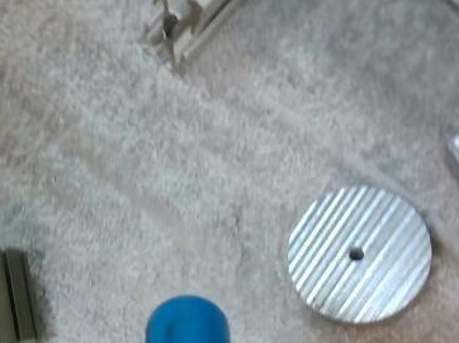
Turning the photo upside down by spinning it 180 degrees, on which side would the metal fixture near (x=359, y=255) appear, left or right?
left
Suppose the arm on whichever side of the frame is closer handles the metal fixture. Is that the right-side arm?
yes
